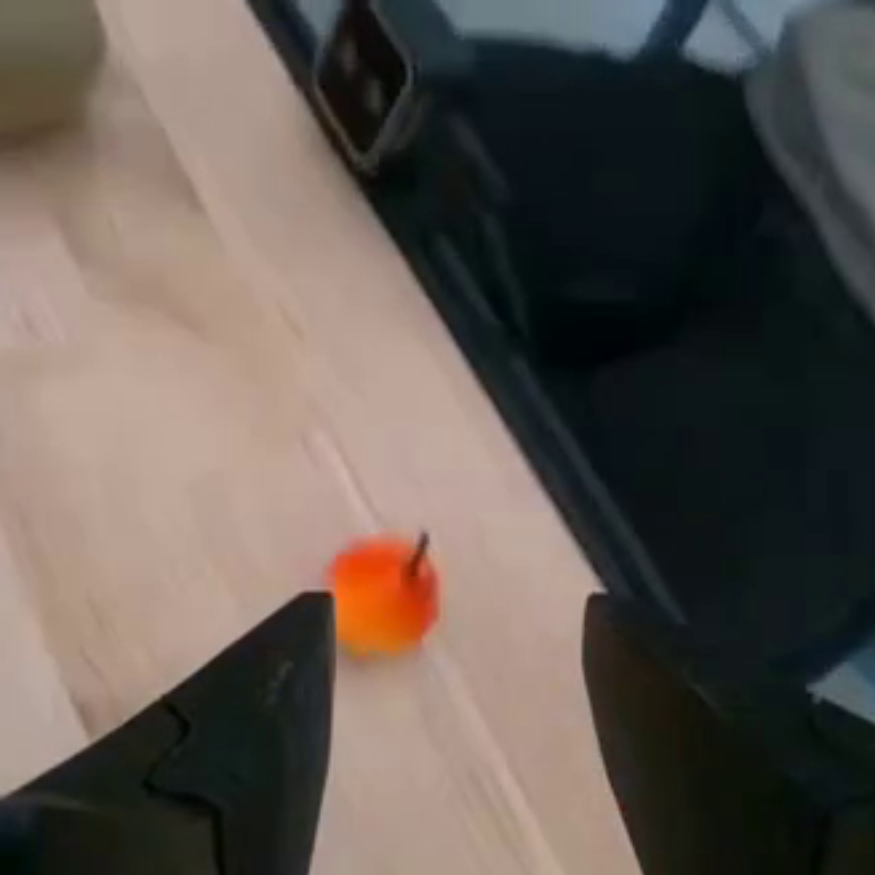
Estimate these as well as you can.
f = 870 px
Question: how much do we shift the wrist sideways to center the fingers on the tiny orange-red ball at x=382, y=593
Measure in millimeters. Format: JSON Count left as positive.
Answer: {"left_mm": 11}

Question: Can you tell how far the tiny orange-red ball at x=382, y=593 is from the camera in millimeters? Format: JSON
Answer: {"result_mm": 219}

